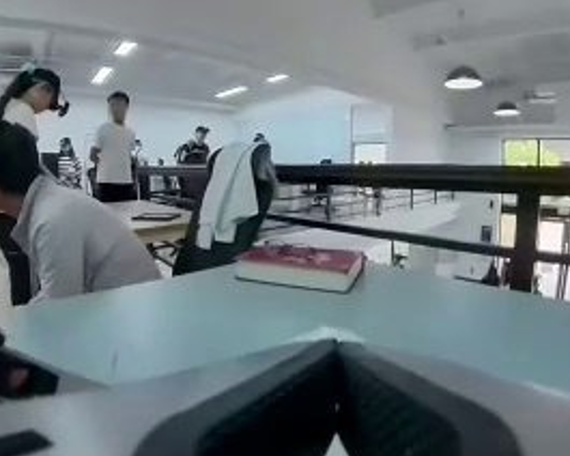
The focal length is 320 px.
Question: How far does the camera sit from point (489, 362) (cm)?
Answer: Approximately 38.8 centimeters.

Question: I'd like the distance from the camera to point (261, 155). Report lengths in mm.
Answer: Approximately 1279 millimeters.

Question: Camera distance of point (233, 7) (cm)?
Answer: Approximately 325.2 centimeters.

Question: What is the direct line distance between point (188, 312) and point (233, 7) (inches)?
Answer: Approximately 148.0 inches.

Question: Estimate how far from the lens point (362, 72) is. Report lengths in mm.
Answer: Approximately 4642 millimeters.

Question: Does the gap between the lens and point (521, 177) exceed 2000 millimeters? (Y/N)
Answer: N.

